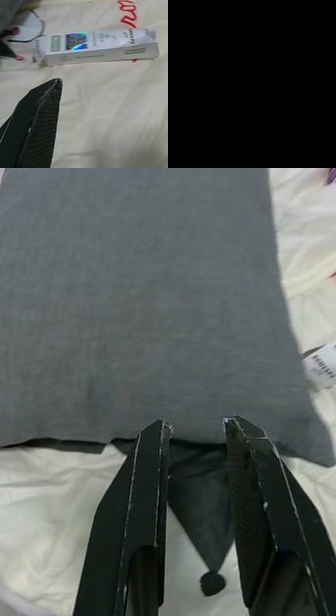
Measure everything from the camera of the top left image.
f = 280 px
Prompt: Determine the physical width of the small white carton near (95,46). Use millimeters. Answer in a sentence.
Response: A gripper closing on the small white carton near (95,46) needs an opening of about 37 millimeters.

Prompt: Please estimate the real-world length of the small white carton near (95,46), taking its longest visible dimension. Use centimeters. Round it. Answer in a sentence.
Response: The span of the small white carton near (95,46) along its longest direction is 14 centimeters.

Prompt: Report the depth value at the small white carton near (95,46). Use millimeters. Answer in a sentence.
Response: Looking through the camera, the small white carton near (95,46) is about 312 millimeters away.

